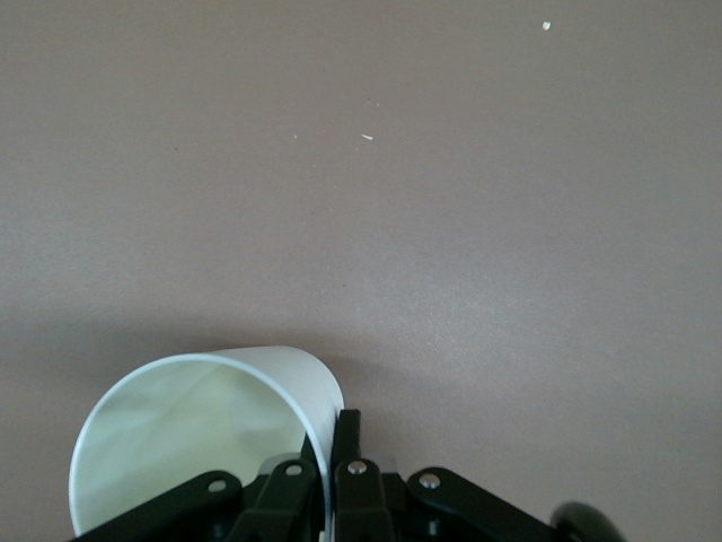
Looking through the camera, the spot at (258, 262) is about 22.6 centimetres away.
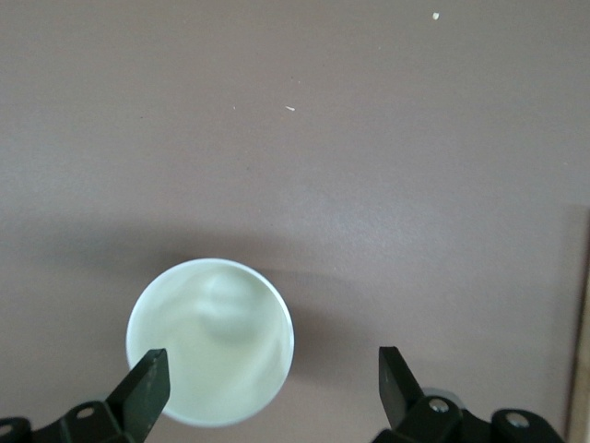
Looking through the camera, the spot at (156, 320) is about 19.6 centimetres away.
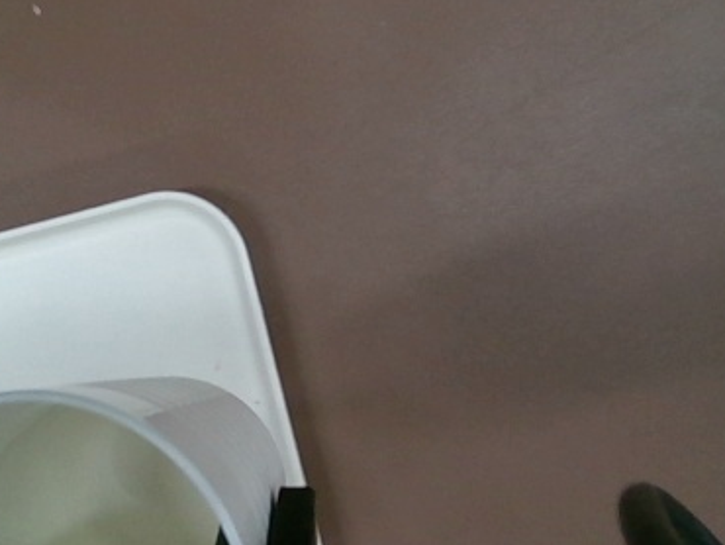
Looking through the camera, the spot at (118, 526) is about 21.1 centimetres away.
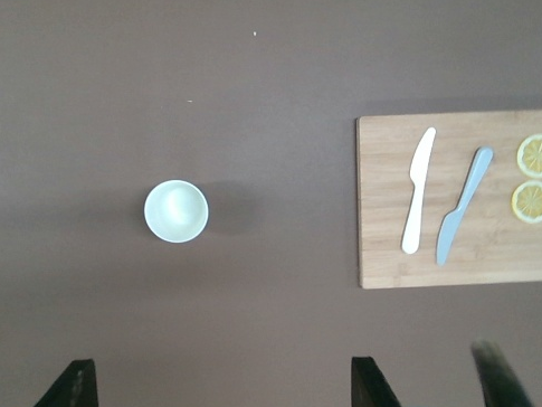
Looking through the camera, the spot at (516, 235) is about 61.8 centimetres away.
